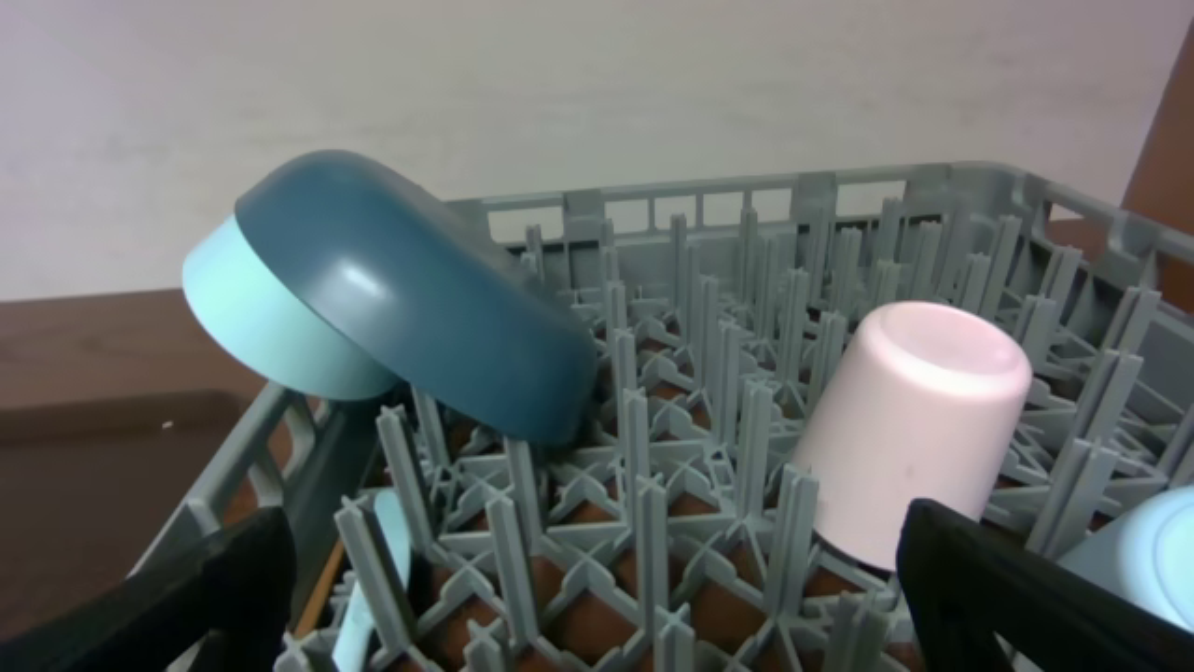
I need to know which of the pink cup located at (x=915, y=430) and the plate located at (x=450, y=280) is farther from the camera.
The plate, it's more distant.
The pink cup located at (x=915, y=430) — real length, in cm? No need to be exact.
around 11 cm
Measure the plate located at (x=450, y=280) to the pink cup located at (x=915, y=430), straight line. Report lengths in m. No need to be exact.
0.18 m
